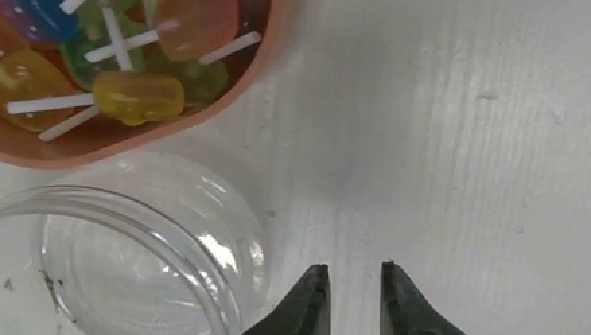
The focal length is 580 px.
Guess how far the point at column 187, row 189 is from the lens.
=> About 20.4 cm.
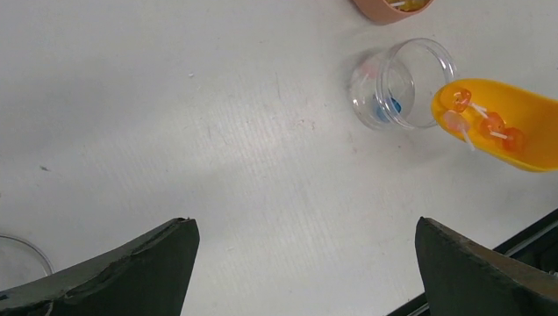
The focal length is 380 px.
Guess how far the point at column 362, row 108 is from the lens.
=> About 39.0 cm.
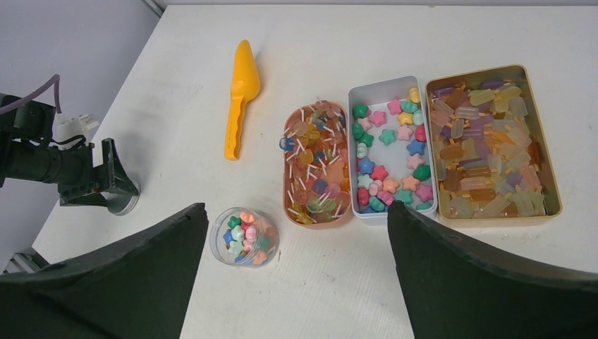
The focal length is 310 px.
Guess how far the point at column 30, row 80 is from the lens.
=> About 66.9 cm.
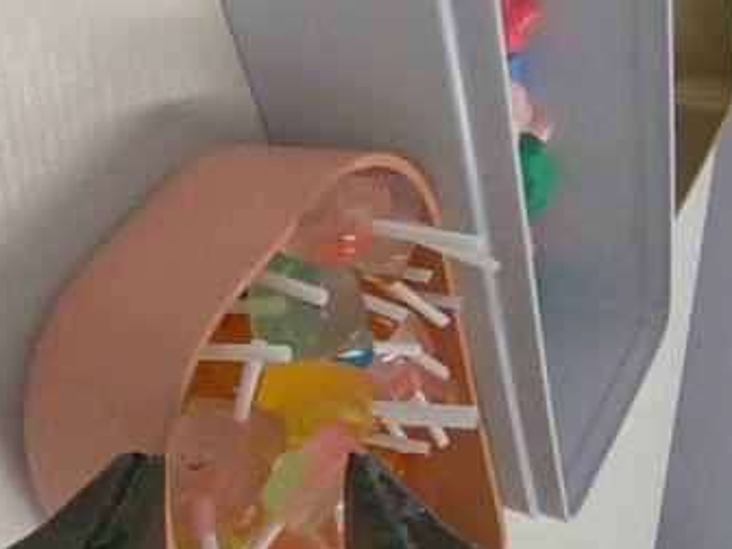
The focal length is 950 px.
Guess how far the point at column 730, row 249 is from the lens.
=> About 70.7 cm.
